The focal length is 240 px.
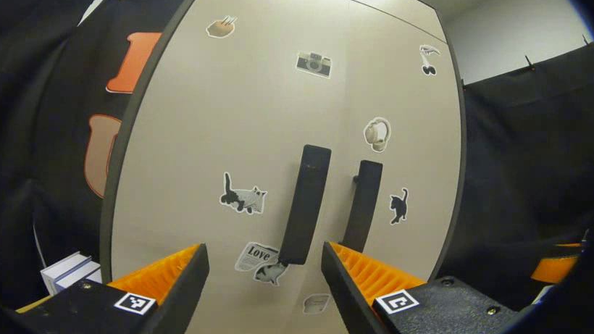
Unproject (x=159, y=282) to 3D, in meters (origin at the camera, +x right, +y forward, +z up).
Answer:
(-0.065, 0.088, -0.070)

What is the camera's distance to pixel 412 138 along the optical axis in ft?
1.046

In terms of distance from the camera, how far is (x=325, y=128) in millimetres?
282

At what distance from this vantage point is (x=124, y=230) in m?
0.212

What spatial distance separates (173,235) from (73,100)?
79.7 cm

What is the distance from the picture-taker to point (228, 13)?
0.854 ft

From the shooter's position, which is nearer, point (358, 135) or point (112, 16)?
point (358, 135)

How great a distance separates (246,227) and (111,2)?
1239 millimetres

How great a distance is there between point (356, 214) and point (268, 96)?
0.619 feet

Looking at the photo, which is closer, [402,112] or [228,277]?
[228,277]

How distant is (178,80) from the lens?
23.7cm

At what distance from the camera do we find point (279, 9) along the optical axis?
0.281 meters

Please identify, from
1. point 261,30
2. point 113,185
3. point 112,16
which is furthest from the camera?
point 112,16

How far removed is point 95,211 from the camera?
581 mm

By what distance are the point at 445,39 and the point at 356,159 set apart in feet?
1.366

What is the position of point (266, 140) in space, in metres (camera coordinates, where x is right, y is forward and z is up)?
(-0.034, 0.261, 0.034)

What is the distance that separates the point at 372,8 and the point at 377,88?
0.700ft

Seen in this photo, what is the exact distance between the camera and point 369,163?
26.1 centimetres

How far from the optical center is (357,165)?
0.291 metres

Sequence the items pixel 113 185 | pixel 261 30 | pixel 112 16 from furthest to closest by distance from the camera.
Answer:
pixel 112 16 → pixel 261 30 → pixel 113 185

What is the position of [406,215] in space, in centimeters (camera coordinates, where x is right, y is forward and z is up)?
(16.2, 30.8, -8.4)

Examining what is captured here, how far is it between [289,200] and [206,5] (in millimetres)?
346
